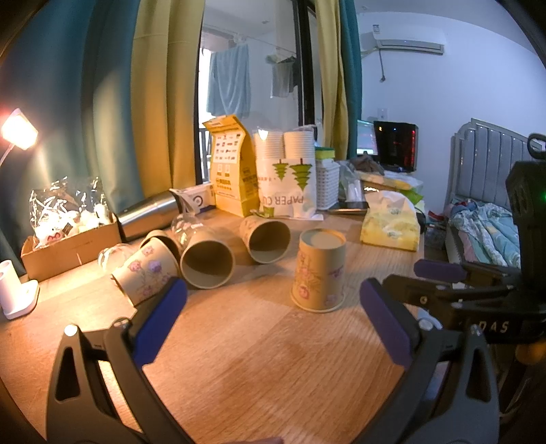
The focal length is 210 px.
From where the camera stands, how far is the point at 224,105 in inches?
58.41

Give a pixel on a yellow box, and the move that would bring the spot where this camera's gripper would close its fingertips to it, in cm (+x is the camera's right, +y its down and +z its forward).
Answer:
(232, 171), offset (-9.6, -16.0, 37.4)

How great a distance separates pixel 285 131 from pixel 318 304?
15.33 inches

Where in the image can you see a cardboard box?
(68, 239)

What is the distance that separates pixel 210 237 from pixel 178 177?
0.328m

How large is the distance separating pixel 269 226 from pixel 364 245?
0.187 m

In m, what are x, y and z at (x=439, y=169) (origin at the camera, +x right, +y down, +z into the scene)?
(1.699, -0.522, 1.562)

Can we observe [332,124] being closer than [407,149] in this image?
Yes

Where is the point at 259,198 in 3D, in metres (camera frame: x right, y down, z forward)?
(-0.031, -0.061, 0.547)

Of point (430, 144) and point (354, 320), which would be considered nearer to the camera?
point (354, 320)

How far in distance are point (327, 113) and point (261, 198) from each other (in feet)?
2.939

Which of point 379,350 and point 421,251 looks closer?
point 379,350

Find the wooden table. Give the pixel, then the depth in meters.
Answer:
(256, 359), 0.171 meters

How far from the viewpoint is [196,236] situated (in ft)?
0.959

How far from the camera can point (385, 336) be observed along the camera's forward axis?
0.074m

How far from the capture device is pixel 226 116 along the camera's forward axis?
0.442m

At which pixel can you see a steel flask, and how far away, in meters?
(147, 213), 0.420 meters

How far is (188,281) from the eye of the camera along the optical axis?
261 millimetres

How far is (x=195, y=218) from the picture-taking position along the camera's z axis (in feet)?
1.227

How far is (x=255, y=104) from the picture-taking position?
1.523 m

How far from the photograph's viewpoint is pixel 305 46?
1.017 m
